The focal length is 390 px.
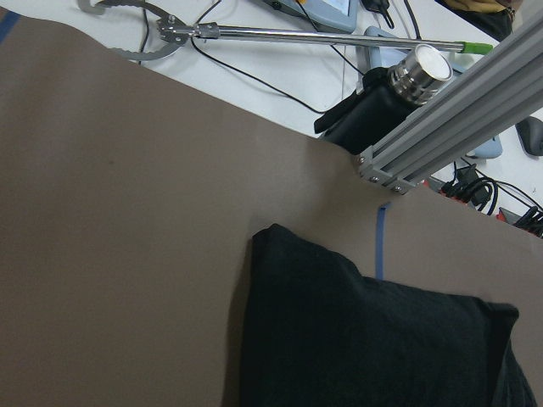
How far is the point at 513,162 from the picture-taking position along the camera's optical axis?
821 millimetres

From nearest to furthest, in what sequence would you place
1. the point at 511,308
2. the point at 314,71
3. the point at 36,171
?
1. the point at 36,171
2. the point at 511,308
3. the point at 314,71

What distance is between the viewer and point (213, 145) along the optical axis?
15.12 inches

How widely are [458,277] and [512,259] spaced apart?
117 millimetres

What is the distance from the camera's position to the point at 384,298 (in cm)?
39.5

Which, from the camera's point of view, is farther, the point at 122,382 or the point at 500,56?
the point at 500,56

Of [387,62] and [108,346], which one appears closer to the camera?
[108,346]

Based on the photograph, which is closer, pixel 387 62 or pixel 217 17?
pixel 217 17

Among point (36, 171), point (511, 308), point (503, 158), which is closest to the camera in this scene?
point (36, 171)

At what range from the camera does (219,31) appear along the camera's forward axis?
557mm

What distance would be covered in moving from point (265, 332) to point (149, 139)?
198 millimetres

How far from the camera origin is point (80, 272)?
288 mm

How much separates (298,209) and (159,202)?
13.7 cm

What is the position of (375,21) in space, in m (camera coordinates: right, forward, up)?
(0.212, 0.807, 0.378)

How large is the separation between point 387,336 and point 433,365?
2.37 inches

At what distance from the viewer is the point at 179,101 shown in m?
0.39

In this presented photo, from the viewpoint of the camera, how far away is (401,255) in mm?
436

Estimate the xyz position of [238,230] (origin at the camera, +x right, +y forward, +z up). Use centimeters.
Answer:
(-3.0, 36.0, -2.2)

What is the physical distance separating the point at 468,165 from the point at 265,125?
1.617 feet

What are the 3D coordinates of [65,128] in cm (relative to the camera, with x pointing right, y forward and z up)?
(-17.1, 32.6, 6.4)

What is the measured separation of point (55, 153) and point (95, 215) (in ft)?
0.20

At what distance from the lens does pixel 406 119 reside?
1.314 ft

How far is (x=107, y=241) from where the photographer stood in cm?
30.6
